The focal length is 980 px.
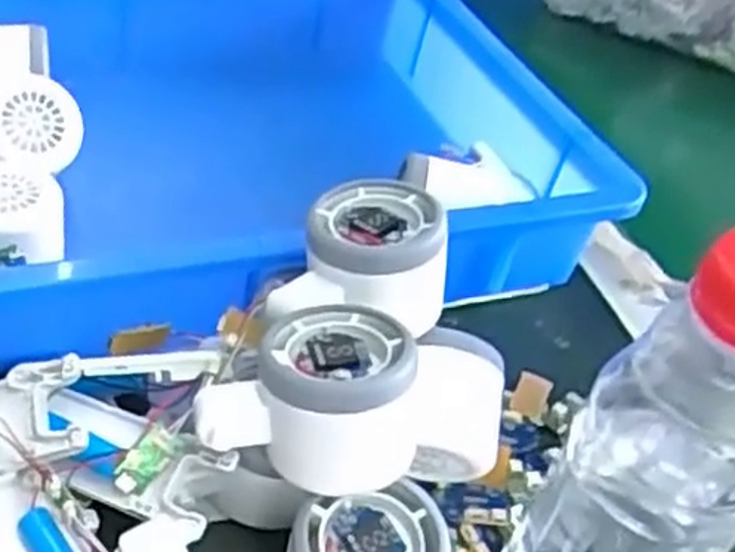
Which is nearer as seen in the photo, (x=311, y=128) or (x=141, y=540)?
(x=141, y=540)

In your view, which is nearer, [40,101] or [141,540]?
[141,540]

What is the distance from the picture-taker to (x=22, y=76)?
51.1cm

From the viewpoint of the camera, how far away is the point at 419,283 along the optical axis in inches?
16.59

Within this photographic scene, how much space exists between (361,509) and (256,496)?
4.9 centimetres

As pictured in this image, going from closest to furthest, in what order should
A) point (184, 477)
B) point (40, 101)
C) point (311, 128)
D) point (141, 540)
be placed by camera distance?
1. point (141, 540)
2. point (184, 477)
3. point (40, 101)
4. point (311, 128)

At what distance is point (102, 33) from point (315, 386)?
0.375 m

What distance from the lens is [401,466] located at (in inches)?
14.87

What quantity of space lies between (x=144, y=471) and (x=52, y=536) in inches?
1.74

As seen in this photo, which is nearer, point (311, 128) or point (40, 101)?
point (40, 101)

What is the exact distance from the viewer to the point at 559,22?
870 mm

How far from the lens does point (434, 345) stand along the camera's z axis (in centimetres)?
44.0

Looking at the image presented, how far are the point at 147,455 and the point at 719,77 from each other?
25.04 inches

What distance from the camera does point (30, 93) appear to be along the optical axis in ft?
1.656

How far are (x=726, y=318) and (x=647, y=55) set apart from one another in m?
0.608

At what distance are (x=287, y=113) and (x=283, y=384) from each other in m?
0.368

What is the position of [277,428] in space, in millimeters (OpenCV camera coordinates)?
(-34, 57, 366)

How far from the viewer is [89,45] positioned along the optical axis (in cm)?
63.1

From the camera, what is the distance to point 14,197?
46.4 cm

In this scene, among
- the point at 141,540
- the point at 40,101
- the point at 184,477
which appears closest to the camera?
the point at 141,540

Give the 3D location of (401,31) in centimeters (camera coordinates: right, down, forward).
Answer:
(2.2, -17.2, 71.0)

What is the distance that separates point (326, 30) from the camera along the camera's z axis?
0.700 m

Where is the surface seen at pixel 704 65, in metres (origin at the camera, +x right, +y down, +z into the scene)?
(0.262, -0.168, 0.849)
